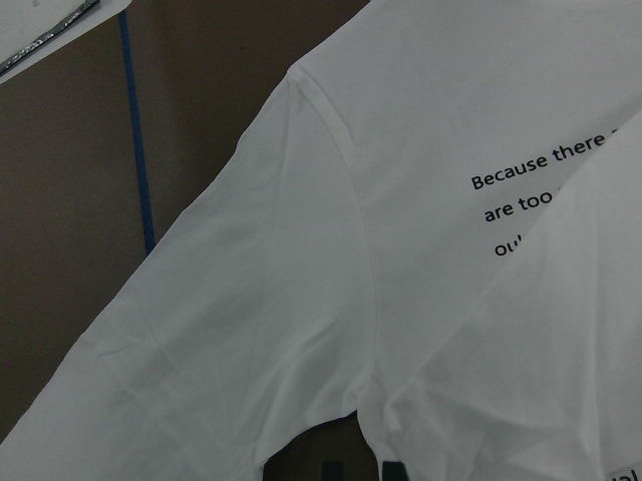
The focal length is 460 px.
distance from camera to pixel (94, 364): 0.383 m
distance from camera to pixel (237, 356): 0.335 m
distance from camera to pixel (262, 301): 0.337 m
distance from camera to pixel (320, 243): 0.331 m
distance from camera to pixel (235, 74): 0.397 m
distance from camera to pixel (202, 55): 0.417 m
